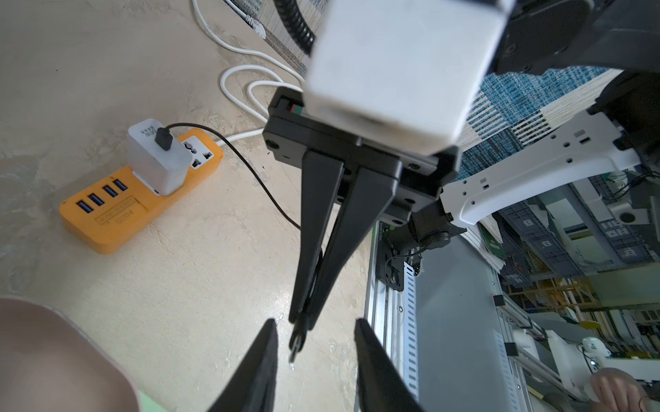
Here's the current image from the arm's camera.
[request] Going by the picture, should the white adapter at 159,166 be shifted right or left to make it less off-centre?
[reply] right
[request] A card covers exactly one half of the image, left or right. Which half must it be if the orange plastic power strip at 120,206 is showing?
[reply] right
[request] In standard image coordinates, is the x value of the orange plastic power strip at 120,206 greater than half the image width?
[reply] no
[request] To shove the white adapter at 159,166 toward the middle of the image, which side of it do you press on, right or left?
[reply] left
